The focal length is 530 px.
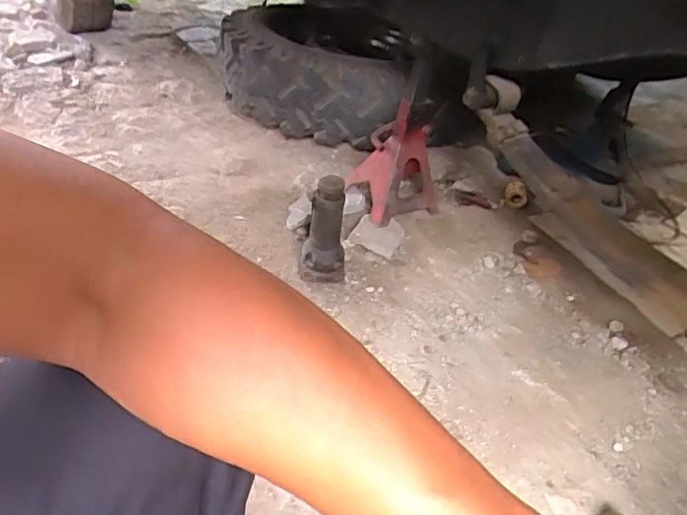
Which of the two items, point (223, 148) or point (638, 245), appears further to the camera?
point (223, 148)

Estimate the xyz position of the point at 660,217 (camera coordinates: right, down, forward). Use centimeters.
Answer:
(80.7, -10.3, 136.0)

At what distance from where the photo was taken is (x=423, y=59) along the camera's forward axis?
982mm

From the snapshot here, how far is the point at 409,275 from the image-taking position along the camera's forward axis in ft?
3.42

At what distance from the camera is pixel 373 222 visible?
3.703ft

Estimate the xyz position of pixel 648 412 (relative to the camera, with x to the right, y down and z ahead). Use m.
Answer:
(0.477, 0.242, 0.836)

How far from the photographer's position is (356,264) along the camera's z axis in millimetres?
1057

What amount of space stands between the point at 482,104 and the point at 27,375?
0.81 meters

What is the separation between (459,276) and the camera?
3.391 ft

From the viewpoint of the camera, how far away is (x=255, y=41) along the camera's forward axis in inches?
52.70

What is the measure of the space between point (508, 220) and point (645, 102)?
4.253 ft

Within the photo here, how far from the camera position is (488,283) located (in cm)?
102.3

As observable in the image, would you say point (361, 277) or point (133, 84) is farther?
point (133, 84)

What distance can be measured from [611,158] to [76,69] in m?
1.56

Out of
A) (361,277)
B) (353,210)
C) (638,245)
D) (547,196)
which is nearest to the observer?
(638,245)

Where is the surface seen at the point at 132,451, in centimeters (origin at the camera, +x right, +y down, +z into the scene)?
(-8.5, 7.8, 21.4)

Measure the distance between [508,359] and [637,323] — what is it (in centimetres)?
30.1

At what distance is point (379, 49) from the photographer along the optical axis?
1.66 meters

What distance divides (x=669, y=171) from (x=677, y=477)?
1.12 meters

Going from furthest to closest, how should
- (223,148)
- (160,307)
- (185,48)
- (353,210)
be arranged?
(185,48)
(223,148)
(353,210)
(160,307)

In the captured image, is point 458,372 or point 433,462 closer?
point 433,462

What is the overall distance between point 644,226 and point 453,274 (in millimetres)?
608

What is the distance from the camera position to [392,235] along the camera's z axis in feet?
3.62
